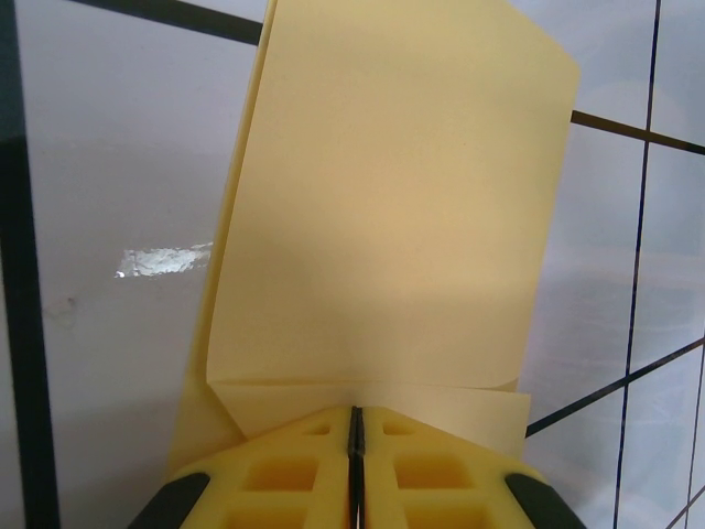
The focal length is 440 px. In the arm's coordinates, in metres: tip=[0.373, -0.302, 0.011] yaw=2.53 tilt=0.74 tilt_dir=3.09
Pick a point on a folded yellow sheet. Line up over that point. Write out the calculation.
Folded yellow sheet: at (386, 198)
Spot straight below the gripper: (351, 422)
Offset right in the picture: about 0.008 m
Offset up in the picture: about 0.048 m
Picture right, in the arm's axes = (cos(yaw), sin(yaw)) = (cos(2.53), sin(2.53)) = (-0.819, 0.574)
Picture up, in the arm's axes = (-sin(yaw), cos(yaw)) = (-0.574, -0.819)
Move = offset right * picture right + offset up * picture up = 0.008 * (-0.819, 0.574) + 0.048 * (-0.574, -0.819) = (-0.034, -0.035) m
Target = tip + move = (0.373, -0.302) + (-0.034, -0.035) = (0.339, -0.337) m
Distance to move = sqrt((-0.034)^2 + (-0.035)^2) = 0.049 m
Lined up before moving (within 0.02 m)? 0.049 >= 0.02, so no
